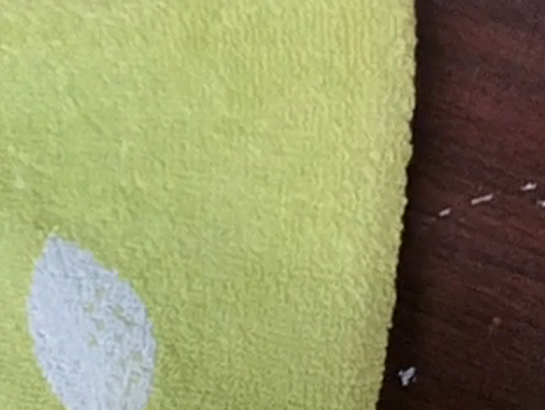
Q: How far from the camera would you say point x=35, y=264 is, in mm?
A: 112 mm
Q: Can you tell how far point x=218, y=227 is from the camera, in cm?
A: 10.3 cm
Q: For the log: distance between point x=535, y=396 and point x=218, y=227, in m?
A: 0.068 m
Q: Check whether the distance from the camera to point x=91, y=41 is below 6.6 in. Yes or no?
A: Yes
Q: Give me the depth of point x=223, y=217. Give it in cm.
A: 10.3 cm
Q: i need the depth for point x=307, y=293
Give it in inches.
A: 3.9 in
